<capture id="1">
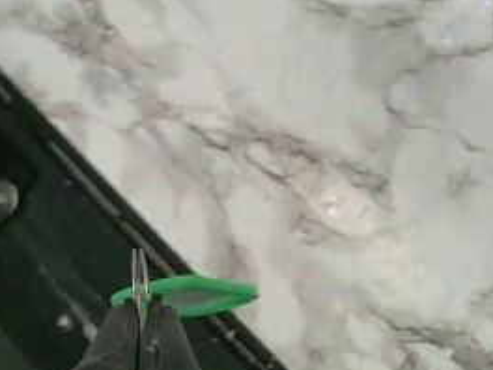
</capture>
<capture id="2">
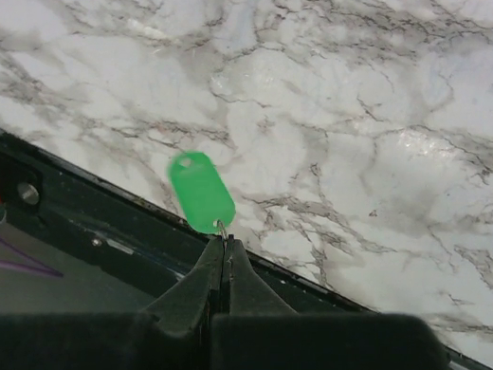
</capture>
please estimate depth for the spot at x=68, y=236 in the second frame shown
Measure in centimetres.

Around 47.7 cm.

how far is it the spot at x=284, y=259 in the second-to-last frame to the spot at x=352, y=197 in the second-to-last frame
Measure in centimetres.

Around 5.3 cm.

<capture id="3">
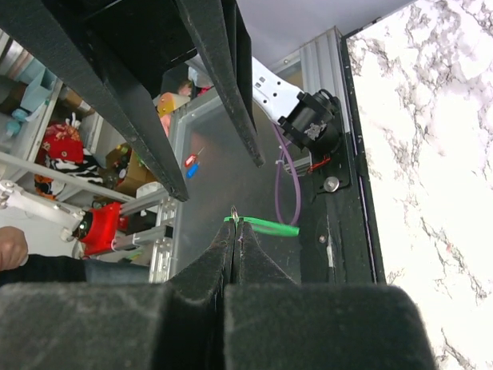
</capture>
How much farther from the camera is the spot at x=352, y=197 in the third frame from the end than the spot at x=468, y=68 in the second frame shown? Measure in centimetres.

12.9 cm.

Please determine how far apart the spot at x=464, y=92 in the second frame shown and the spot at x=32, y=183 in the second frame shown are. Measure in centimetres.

Around 45.6 cm.

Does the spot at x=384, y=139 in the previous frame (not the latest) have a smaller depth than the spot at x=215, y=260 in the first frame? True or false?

True.

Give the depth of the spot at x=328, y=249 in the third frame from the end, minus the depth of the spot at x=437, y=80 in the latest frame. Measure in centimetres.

-10.2 cm.

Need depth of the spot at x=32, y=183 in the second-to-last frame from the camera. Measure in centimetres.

Around 44.3 cm.

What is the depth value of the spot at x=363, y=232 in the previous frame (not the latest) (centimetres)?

Around 36.2 cm.

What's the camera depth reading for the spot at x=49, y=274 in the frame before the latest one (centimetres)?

Around 52.5 cm.

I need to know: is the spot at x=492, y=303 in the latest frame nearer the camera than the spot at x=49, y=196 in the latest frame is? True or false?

True.

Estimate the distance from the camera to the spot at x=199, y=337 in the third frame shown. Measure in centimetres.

Around 5.4 cm.

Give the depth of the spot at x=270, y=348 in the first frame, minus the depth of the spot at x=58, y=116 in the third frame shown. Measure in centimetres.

-159.7 cm.

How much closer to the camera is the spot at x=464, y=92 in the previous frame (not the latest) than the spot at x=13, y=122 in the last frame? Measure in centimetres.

176.8 cm.

